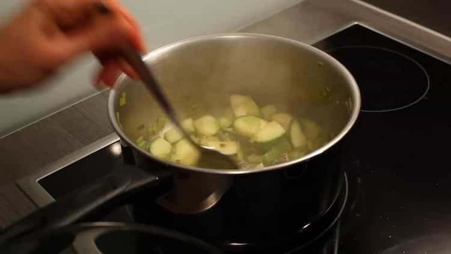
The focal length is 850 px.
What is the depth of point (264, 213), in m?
0.608
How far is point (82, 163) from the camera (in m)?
0.729
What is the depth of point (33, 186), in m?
0.703
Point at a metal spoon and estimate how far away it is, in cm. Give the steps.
Pixel: (169, 110)
Edges: (121, 46), (222, 168)
Apparent size = √((222 − 121)² + (168 − 46)²) = 158 px
Physical size ≈ 11.4 cm
Depth = focal length × physical size ÷ apparent size = 850 × 11.4 ÷ 158 = 61.3 cm
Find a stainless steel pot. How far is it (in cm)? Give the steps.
Pixel: (223, 79)
Edges: (113, 126), (348, 73)
Apparent size = √((348 − 113)² + (126 − 73)²) = 241 px
Physical size ≈ 20.5 cm
Depth = focal length × physical size ÷ apparent size = 850 × 20.5 ÷ 241 = 72.3 cm
